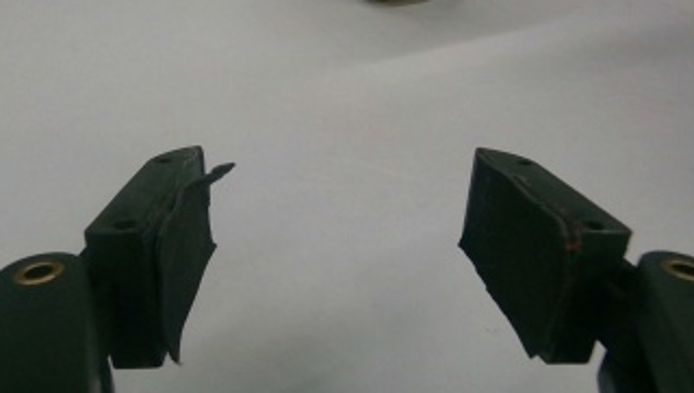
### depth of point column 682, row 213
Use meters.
Around 0.195 meters

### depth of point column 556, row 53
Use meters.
Around 0.273 meters

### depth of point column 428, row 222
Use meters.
Around 0.175 meters

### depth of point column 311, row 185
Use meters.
Around 0.180 meters

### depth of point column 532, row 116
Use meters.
Around 0.229 meters

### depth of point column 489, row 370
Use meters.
Around 0.140 meters

